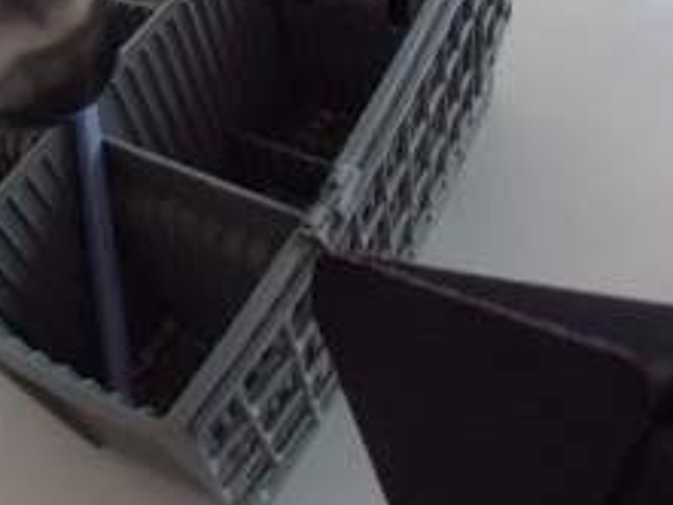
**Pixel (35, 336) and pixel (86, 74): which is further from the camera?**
pixel (35, 336)

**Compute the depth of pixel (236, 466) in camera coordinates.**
6.3 inches

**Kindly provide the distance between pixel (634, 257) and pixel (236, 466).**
7.1 inches

